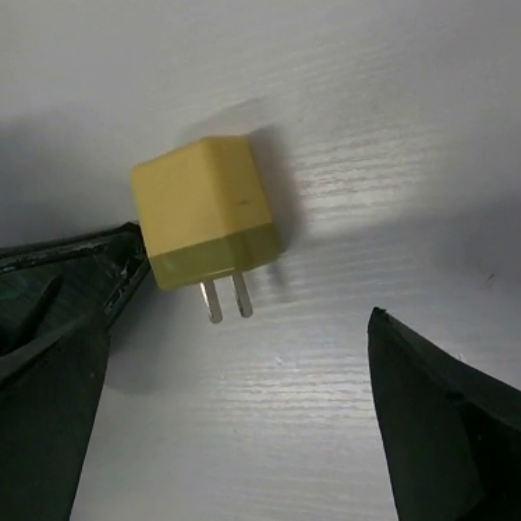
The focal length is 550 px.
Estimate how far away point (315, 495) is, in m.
0.210
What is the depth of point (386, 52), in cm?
16.3
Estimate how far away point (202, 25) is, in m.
0.192
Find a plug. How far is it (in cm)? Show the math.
Location: (205, 213)
Edges: (146, 252), (272, 212)
Span in the image = sqrt((272 - 146)^2 + (252 - 212)^2) = 132 px
True span ≈ 4.5 cm
Distance = focal length * true span / span in the image = 550 * 4.5 / 132 = 18.8 cm
